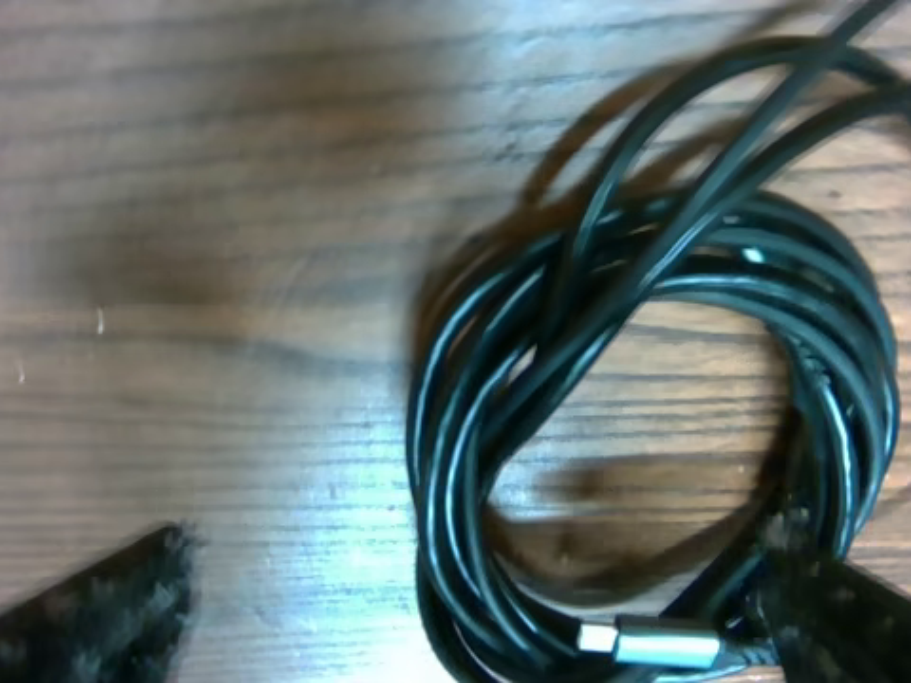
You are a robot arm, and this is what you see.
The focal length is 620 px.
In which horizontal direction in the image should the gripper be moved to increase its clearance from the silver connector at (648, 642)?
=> Left.
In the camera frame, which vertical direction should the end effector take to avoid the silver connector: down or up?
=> Up.
